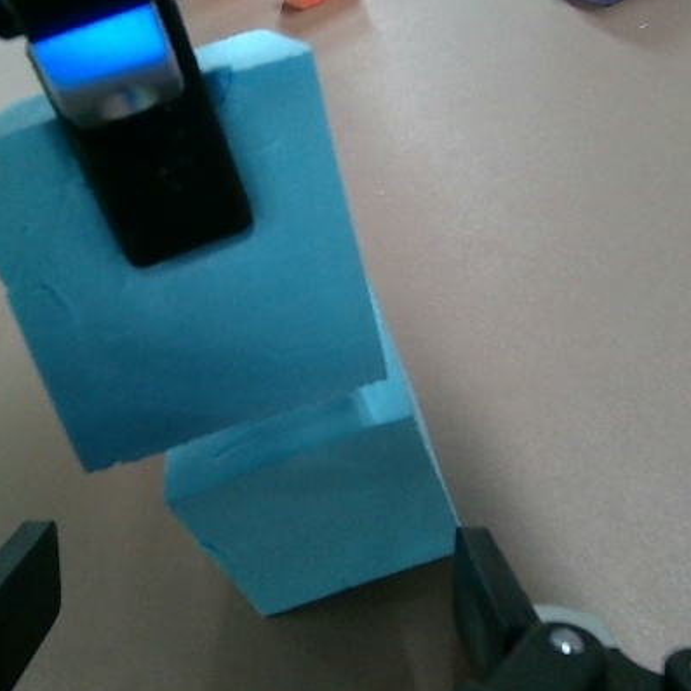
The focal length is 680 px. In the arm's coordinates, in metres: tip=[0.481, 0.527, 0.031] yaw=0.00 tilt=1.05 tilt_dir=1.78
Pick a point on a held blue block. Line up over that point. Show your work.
Held blue block: pixel (202, 338)
Where the gripper would land: (263, 540)
Error right in the picture ≈ 0.012 m (as if seen from straight overhead; perspective puts the point's pixel left of the landing spot)
Error up in the picture ≈ 0.006 m
Picture right, in the arm's axes = (cos(yaw), sin(yaw)) = (cos(0.00), sin(0.00)) = (1.000, 0.000)
Picture up, in the arm's axes = (-sin(yaw), cos(yaw)) = (0.000, 1.000)
Move = error right × picture right + error up × picture up = 0.012 × (1.000, 0.000) + 0.006 × (0.000, 1.000) = (0.012, 0.006) m
New position = tip + move = (0.481, 0.527) + (0.012, 0.006) = (0.493, 0.533) m
Length of the move = √(0.012² + 0.006²) = 0.013 m
Lined up before the move (within 0.02 m)? 0.013 < 0.02, so yes
